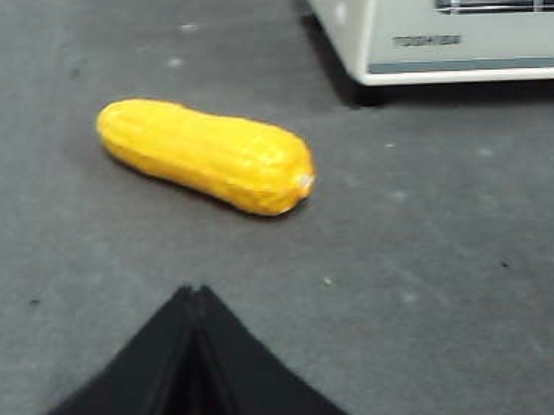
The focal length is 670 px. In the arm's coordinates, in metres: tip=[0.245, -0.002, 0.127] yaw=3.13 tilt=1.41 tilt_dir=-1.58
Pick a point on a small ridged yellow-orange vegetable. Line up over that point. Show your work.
Small ridged yellow-orange vegetable: at (249, 163)
Where the gripper would land: below the image
Gap right in the image ≈ 0.027 m
Gap up in the image ≈ 0.199 m
Image right, in the arm's axes = (cos(yaw), sin(yaw)) = (cos(3.13), sin(3.13)) = (-1.000, 0.012)
Image up, in the arm's axes = (-sin(yaw), cos(yaw)) = (-0.012, -1.000)
Move = gap right · image right + gap up · image up = 0.027 · (-1.000, 0.012) + 0.199 · (-0.012, -1.000) = (-0.029, -0.199) m
Goal = tip + move = (0.245, -0.002) + (-0.029, -0.199) = (0.216, -0.201) m
Distance to move = √((-0.029)² + (-0.199)²) = 0.201 m
Already lined up (within 0.02 m)? 0.201 ≥ 0.02, so no
